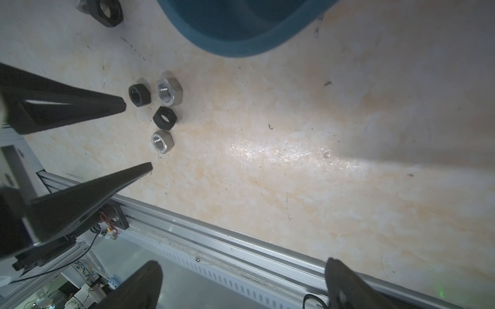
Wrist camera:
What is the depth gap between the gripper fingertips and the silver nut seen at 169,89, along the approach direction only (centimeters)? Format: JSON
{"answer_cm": 12.3}
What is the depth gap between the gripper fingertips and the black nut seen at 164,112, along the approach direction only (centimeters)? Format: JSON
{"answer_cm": 12.4}
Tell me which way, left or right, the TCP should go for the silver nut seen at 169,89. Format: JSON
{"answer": "left"}
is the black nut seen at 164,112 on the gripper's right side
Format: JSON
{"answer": false}
